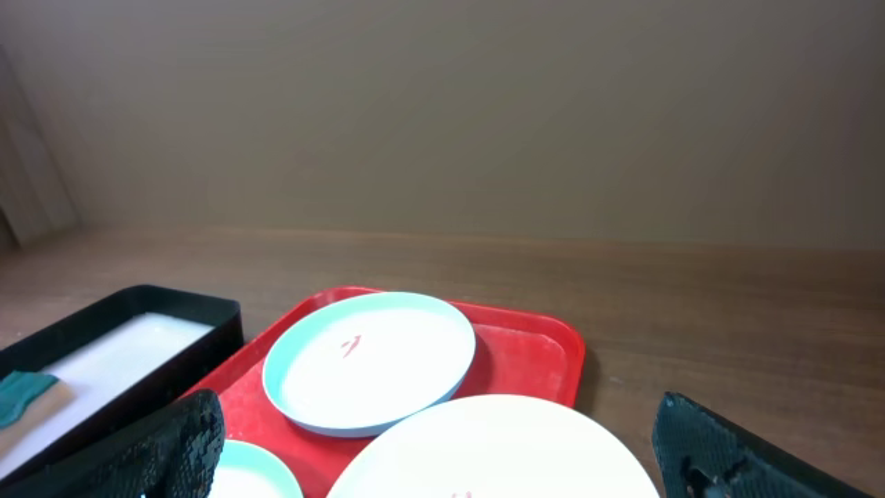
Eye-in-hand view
On the screen, to get to the white plate at column 512, row 450, which vertical direction does the back blue plate at column 368, row 361 need to take?
=> down
Someone wants to drag the white plate at column 512, row 450 to the back blue plate at column 368, row 361. Do they drag it right or left in the picture?
=> left
